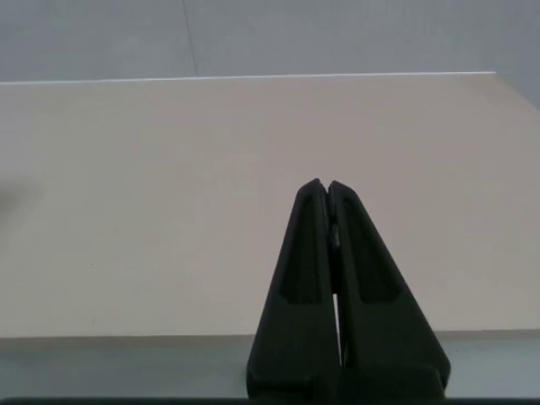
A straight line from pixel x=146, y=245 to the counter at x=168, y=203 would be 0.057 m long.
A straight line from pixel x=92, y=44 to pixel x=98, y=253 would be 0.540 m long.
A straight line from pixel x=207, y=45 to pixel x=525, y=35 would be 0.652 m long.
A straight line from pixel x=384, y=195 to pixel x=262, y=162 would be 0.151 m long.
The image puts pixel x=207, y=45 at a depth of 0.715 m.
